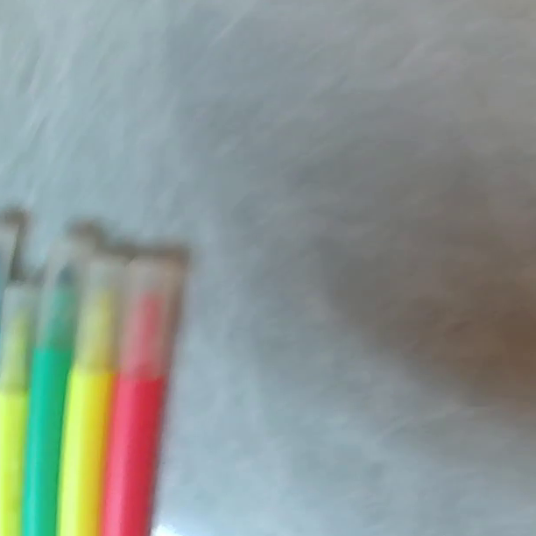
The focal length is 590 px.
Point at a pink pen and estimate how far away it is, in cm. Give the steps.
Pixel: (153, 283)
Endpoints: (107, 437), (159, 443)
Span in pixels = sqrt((159 - 107)^2 + (443 - 437)^2) = 52 px
Real span: about 1.7 cm
Depth = focal length * real span / span in pixels = 590 * 1.7 / 52 = 19.3 cm
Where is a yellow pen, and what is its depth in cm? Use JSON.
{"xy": [95, 346], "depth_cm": 18.2}
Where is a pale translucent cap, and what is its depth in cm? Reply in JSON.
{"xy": [21, 299], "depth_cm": 18.4}
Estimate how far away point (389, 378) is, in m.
0.180
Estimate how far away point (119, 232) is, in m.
0.187
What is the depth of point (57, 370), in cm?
18.0
